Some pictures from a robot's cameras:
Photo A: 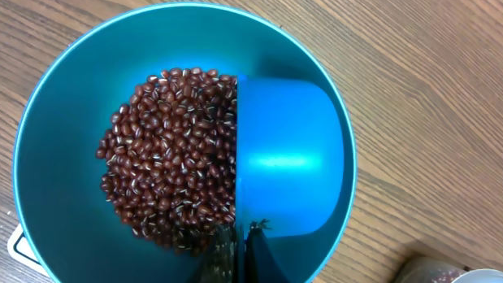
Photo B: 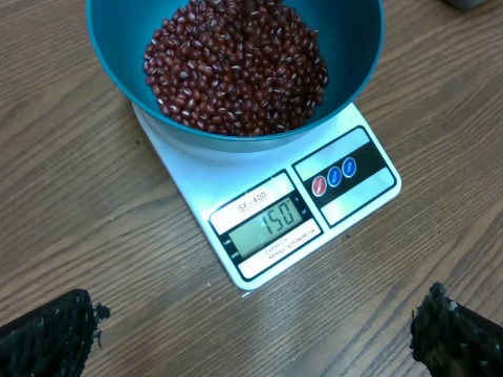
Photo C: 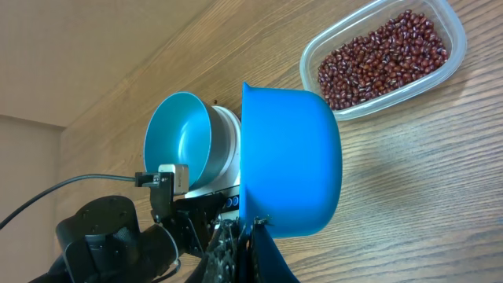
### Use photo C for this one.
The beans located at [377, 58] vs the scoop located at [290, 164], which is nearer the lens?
the scoop

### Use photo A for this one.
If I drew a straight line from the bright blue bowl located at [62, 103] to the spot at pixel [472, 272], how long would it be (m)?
roughly 0.305m

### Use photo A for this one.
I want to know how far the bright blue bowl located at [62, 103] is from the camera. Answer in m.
roughly 0.130m

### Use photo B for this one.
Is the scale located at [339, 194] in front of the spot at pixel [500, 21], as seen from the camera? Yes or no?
yes

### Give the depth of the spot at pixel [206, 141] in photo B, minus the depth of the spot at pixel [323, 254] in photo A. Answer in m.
0.040m

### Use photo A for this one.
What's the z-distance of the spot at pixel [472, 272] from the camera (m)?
roughly 0.208m

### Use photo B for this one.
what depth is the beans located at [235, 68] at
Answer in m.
roughly 0.228m

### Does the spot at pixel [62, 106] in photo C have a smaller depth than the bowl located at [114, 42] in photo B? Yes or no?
no

